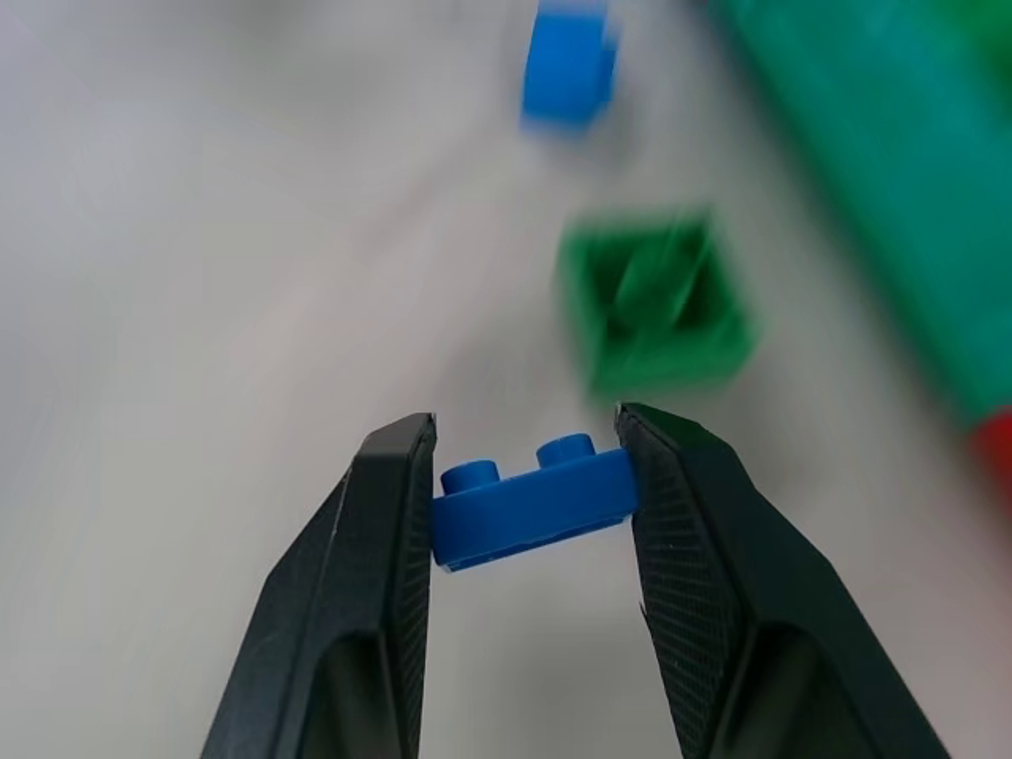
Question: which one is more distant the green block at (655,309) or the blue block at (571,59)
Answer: The blue block.

